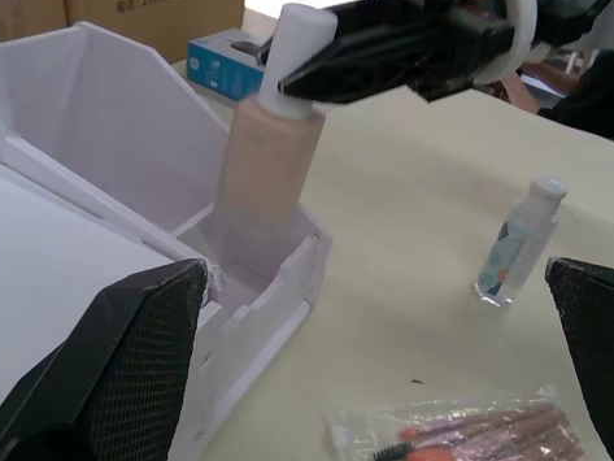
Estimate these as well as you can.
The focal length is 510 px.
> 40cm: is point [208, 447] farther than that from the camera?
No
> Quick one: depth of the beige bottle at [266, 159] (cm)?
Maybe 24.8cm.
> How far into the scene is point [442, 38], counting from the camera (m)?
I'd estimate 0.229m.
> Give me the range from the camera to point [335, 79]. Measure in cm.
It's roughly 22.1cm from the lens.
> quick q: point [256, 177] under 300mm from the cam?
Yes
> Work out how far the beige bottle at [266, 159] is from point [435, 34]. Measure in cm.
It's about 9.7cm.
